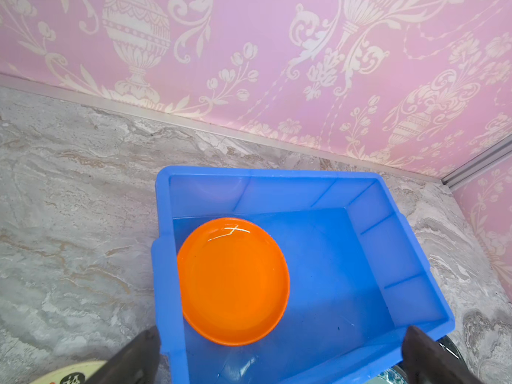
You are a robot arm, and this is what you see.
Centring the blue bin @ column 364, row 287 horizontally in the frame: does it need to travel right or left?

Left

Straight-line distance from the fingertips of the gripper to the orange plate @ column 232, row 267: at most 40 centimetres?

Yes

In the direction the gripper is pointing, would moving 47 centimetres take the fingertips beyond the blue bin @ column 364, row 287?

Yes

